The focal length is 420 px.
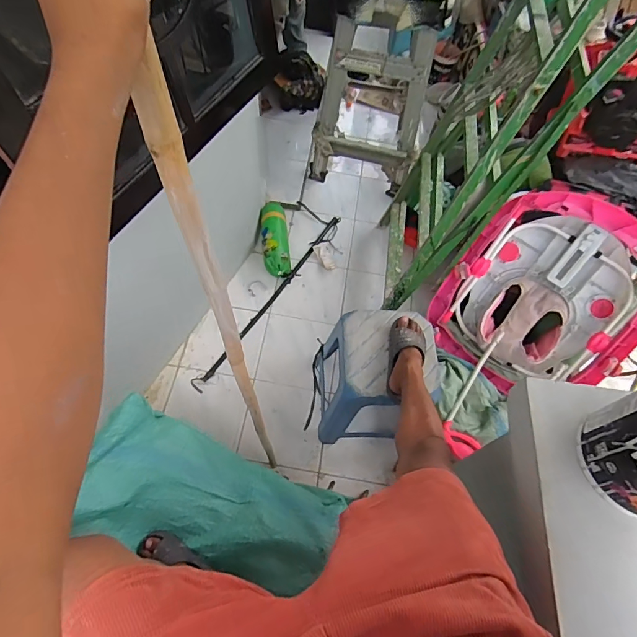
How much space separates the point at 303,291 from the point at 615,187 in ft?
3.979

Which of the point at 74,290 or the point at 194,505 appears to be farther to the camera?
the point at 194,505

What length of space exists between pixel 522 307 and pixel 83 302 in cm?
148.3

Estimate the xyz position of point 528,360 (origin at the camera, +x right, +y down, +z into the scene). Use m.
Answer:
(0.682, 0.138, 1.386)

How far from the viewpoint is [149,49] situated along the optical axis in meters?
0.277

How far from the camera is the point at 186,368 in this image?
163.5 cm

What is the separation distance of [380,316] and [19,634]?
117.2cm

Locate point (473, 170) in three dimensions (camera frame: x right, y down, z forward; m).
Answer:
(0.410, -0.391, 1.129)

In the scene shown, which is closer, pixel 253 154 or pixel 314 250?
pixel 253 154

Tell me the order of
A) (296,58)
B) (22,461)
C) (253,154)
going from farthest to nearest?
(296,58) → (253,154) → (22,461)

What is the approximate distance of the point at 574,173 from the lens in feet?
5.050

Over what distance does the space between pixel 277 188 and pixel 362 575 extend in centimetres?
186.3

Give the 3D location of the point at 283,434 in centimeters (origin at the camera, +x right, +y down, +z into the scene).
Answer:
(-12.7, 42.1, 153.5)

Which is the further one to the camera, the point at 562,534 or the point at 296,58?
the point at 296,58

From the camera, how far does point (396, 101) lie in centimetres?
241.9

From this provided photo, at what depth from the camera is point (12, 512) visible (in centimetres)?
16.9

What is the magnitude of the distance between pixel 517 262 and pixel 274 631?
4.348ft

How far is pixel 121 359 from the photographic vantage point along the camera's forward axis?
5.100 feet

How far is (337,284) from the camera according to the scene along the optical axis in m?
1.892

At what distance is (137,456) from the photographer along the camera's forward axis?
1044mm

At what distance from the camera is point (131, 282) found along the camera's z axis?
1.568 meters

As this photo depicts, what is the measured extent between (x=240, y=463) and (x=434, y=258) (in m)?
0.872

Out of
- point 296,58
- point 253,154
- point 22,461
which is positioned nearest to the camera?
point 22,461
